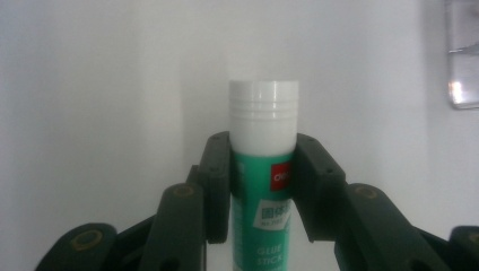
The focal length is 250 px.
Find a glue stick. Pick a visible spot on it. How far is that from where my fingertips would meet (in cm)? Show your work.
Where the fingertips would meet: at (258, 149), depth ~ 11.2 cm
Glue stick: at (263, 99), depth ~ 7.0 cm
Ahead = object depth - fingertip depth = 7.0 - 11.2 = -4.2 cm
Right of the fingertips ~ -0.2 cm
Down from the fingertips ~ -1.7 cm
Straight-line distance = sqrt(ahead**2 + right**2 + down**2) = sqrt((-4.2)**2 + (-0.2)**2 + (-1.7)**2) = 4.5 cm
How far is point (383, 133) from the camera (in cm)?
16.9
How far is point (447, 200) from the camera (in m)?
0.18
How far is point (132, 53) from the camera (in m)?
0.13
